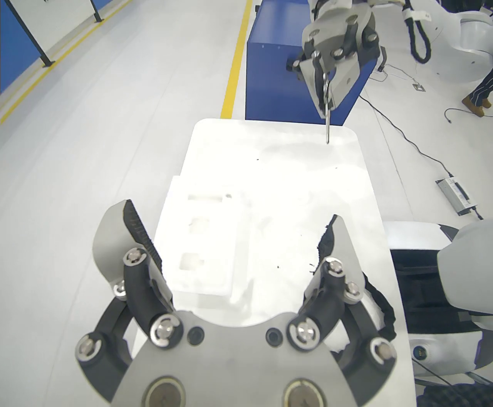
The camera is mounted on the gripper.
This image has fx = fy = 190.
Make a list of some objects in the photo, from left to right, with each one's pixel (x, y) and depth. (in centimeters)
- white foam tray: [195, 239], 45.6 cm
- blue metal cabinet: [273, 93], 66.8 cm

